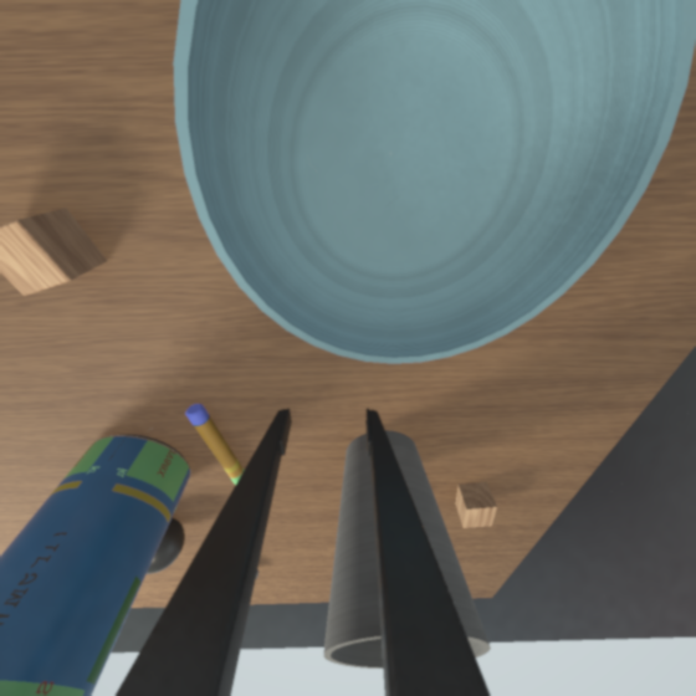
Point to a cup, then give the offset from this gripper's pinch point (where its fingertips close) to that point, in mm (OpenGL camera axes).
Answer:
(359, 559), offset (15, -65, 4)

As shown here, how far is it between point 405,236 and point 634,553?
2.866 metres

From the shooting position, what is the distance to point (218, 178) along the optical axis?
87 millimetres

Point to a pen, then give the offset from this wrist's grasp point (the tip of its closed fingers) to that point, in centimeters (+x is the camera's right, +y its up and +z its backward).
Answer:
[215, 440], offset (-7.4, -2.7, -4.8)

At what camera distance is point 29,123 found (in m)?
0.099

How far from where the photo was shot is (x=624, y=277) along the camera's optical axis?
135 millimetres

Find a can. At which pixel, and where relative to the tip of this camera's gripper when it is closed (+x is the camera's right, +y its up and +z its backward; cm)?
[85,564], offset (-11.4, -7.0, 0.0)

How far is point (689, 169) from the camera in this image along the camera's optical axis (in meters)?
0.110

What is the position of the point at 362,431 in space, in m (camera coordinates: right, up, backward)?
(0.010, -0.056, -0.196)

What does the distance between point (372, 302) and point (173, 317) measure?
0.097 m

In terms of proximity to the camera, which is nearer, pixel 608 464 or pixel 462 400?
pixel 462 400

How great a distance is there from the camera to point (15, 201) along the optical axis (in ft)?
0.371

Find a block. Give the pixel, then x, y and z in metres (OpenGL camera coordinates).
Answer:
(46, 251), at (-0.106, 0.034, -0.103)

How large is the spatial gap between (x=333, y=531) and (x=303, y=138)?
12.04 inches

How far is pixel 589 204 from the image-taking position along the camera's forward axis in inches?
3.71

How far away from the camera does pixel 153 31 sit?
0.286ft

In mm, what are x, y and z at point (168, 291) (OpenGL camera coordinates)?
(-83, 26, -135)

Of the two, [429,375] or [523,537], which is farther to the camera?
[523,537]

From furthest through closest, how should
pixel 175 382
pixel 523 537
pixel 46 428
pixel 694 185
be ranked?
pixel 523 537 → pixel 46 428 → pixel 175 382 → pixel 694 185

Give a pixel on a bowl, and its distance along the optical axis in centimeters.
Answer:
(421, 155), 10.3 centimeters

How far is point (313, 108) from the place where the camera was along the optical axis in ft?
0.311

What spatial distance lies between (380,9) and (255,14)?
3.5cm
